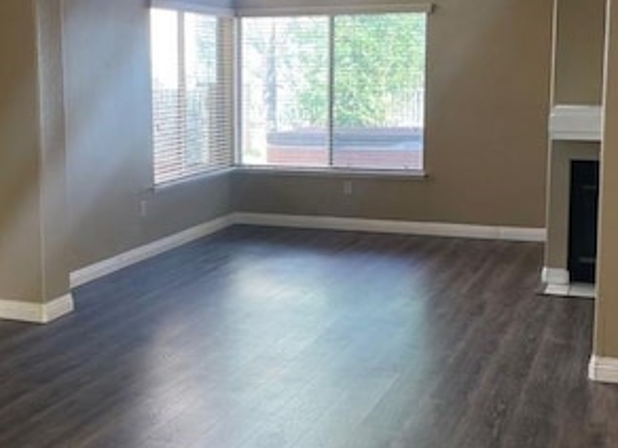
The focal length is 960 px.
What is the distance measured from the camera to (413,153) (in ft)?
28.1

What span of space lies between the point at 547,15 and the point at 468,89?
854 mm

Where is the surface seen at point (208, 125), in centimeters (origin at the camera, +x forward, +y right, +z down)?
(845, -89, -87)

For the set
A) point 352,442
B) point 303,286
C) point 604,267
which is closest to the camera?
point 352,442

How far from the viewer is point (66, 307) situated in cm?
561

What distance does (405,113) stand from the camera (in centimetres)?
855

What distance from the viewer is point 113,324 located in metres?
5.42

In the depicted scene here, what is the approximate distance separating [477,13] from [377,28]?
87 centimetres

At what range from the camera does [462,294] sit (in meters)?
6.29

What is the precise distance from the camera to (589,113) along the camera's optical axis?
6.10 meters

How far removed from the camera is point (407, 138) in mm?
8579

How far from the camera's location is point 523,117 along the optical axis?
26.7ft

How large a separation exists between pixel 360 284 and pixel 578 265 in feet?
4.53

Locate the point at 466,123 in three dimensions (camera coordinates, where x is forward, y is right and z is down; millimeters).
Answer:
(8312, 1321, -859)

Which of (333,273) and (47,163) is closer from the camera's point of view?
(47,163)

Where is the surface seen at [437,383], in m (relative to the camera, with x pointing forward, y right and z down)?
(4.53, 0.57, 0.72)

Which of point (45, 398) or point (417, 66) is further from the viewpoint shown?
point (417, 66)

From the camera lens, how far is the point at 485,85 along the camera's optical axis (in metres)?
8.20

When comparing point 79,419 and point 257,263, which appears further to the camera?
point 257,263

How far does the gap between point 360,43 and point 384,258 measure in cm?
218

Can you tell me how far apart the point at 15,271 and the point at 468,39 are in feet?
14.7

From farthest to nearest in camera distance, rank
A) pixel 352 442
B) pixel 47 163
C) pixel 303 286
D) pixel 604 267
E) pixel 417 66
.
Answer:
pixel 417 66, pixel 303 286, pixel 47 163, pixel 604 267, pixel 352 442

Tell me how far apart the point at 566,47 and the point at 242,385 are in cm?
327
